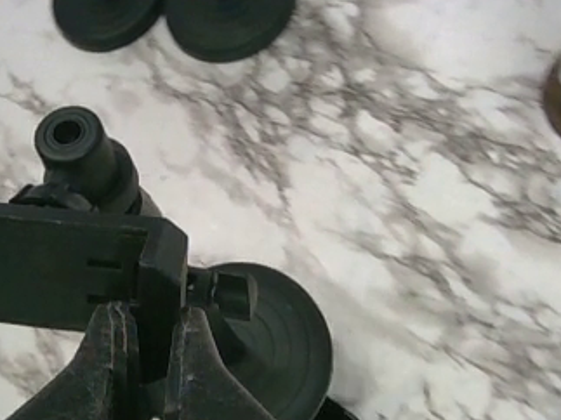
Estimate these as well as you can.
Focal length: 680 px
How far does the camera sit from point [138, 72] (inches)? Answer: about 22.6 in
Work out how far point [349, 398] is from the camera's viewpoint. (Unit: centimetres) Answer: about 45.7 cm
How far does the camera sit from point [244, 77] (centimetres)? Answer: about 55.3 cm
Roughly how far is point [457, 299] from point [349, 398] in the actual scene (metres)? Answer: about 0.096 m
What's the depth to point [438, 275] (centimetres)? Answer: about 47.4 cm
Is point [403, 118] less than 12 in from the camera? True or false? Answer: false
